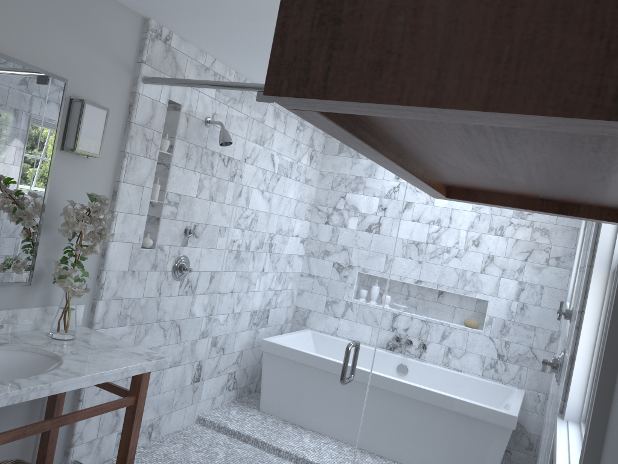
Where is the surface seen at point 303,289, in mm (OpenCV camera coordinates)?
(-62, 694, 6510)

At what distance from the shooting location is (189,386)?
5.22 metres

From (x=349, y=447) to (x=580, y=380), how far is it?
3445mm

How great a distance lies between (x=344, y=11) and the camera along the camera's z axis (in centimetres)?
40

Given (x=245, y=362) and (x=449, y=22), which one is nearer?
(x=449, y=22)

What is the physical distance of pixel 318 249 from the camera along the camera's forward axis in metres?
6.72

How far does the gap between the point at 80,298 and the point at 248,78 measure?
6.10 ft

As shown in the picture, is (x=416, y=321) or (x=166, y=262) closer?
(x=166, y=262)

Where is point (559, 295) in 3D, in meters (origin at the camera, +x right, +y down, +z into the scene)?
(2.87, 0.73, 6.13)

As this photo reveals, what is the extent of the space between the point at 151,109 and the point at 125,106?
381 centimetres

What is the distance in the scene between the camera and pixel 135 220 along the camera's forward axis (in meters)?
5.75

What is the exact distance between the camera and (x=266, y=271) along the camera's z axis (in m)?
6.16

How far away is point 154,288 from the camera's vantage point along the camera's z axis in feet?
17.7

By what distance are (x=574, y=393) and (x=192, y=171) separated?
5068 millimetres

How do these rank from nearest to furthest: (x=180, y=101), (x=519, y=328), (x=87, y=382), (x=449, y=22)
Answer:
(x=449, y=22) → (x=87, y=382) → (x=519, y=328) → (x=180, y=101)

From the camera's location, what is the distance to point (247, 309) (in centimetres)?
582

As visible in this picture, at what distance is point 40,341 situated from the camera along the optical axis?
242 cm

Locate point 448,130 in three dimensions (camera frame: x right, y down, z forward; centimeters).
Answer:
(13, -10, 52)

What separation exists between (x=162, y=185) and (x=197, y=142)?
2.30 ft

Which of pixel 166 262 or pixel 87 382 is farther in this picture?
pixel 166 262

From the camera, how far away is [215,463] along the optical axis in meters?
4.57

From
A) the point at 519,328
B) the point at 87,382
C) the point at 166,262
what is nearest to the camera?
the point at 87,382

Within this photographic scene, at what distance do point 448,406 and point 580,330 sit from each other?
336 centimetres
